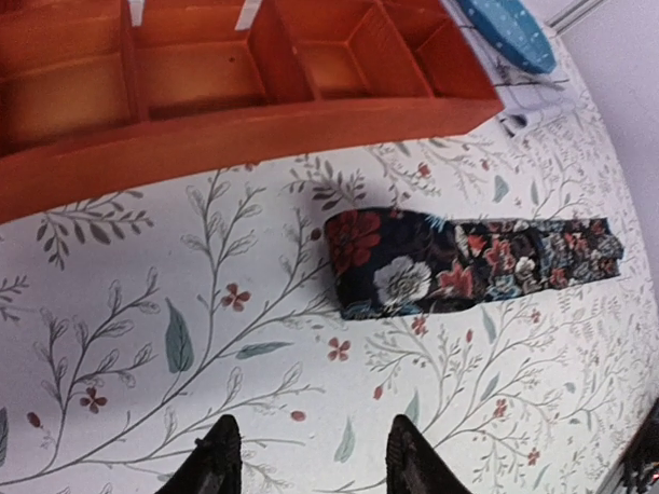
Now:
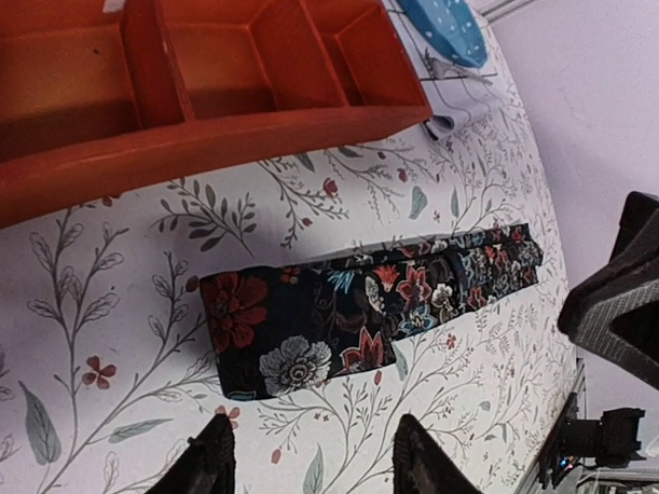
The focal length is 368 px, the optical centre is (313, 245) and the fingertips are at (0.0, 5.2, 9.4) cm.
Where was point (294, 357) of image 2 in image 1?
[401, 272]
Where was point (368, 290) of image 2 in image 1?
[458, 238]
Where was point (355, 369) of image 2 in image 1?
[449, 292]
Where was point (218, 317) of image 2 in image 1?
[341, 245]
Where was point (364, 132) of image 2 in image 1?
[448, 122]
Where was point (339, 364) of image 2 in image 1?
[436, 284]
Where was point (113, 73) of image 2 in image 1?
[246, 76]
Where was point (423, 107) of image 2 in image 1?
[495, 101]
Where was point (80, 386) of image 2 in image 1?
[218, 307]
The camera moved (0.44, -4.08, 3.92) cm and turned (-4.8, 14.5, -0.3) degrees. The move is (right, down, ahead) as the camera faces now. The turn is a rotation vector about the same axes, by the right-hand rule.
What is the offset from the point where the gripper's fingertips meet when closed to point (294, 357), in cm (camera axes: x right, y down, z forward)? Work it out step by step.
Match in image 1: (401, 272)
Lens distortion: small
With the camera's turn undone = (401, 272) rotated by (4.8, -14.5, 0.3) degrees = (306, 241)
Shift in y = 241 − 357 = -116 px
Pixels from centre = 241 − 245 = -4 px
Depth = (focal length × move down − pixels from centre × move ahead) / shift = (368 × (-4.08) − (-4) × 3.92) / (-116) = (-1501.44 − (-15.68)) / (-116) = -1485.76 / (-116) = 12.8 cm
Right of the camera = (x − centre x) × depth / focal length = (294 − 313) × 12.8 / 368 = -0.7 cm
Down from the camera = (y − centre y) × depth / focal length = (357 − 245) × 12.8 / 368 = 3.9 cm
Offset = (right, down, depth) − fingertips = (-0.7, 3.9, 12.8) − (0.0, 5.2, 9.4) = (-0.7, -1.3, 3.4) cm
Would closing now pinch that exact spot? no
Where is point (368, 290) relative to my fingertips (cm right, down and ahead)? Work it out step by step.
Match in image 1: (458, 238)
Lens distortion: small
With the camera's turn undone = (458, 238) rotated by (4.8, -14.5, 0.3) degrees = (359, 209)
Shift in y = 209 − 290 = -81 px
Pixels from centre = 209 − 245 = -36 px
Depth = (focal length × move down − pixels from centre × move ahead) / shift = (368 × (-4.08) − (-36) × 3.92) / (-81) = (-1501.44 − (-141.12)) / (-81) = -1360.32 / (-81) = 16.8 cm
Right of the camera = (x − centre x) × depth / focal length = (368 − 313) × 16.8 / 368 = 2.5 cm
Down from the camera = (y − centre y) × depth / focal length = (290 − 245) × 16.8 / 368 = 2.1 cm
Offset = (right, down, depth) − fingertips = (2.5, 2.1, 16.8) − (0.0, 5.2, 9.4) = (2.5, -3.1, 7.4) cm
Would closing now pinch that exact spot? no
